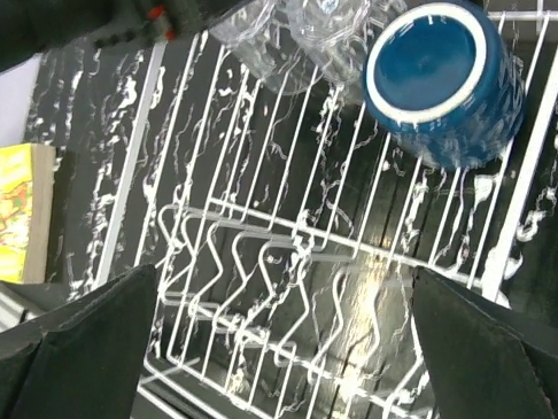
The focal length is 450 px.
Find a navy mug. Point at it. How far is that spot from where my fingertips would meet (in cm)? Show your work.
Where the fingertips would meet: at (280, 277), depth ≈ 14.9 cm
Navy mug: at (444, 66), depth ≈ 25.4 cm
Forward = object depth - fingertip depth = 25.4 - 14.9 = 10.5 cm
Right of the fingertips ≈ 9.2 cm
Down from the fingertips ≈ -10.6 cm
Straight-line distance = sqrt(forward^2 + right^2 + down^2) = sqrt(10.5^2 + 9.2^2 + (-10.6)^2) = 17.5 cm
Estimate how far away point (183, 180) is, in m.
0.507
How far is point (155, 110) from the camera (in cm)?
54.3
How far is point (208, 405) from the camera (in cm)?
45.0
